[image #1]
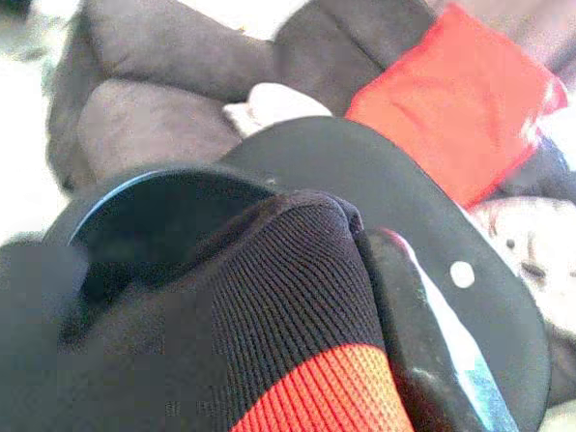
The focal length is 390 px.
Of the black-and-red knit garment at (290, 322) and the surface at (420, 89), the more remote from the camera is the surface at (420, 89).
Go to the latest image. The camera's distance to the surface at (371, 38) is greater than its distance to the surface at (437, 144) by 19 cm.
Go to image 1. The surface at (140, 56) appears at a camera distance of 79 cm.
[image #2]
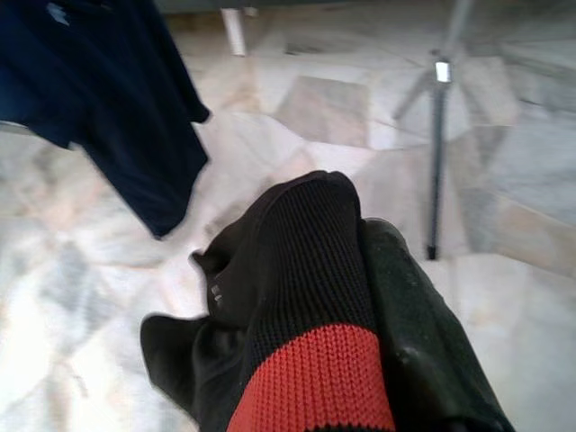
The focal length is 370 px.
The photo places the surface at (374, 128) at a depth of 98 cm.
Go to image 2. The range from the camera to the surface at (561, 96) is 94 cm.
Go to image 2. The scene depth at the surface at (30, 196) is 102 cm.
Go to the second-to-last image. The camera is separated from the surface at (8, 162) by 97 cm.
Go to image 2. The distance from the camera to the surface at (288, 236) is 7 cm.
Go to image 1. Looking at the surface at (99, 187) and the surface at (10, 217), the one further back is the surface at (10, 217).
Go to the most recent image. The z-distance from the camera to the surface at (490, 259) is 78 cm.
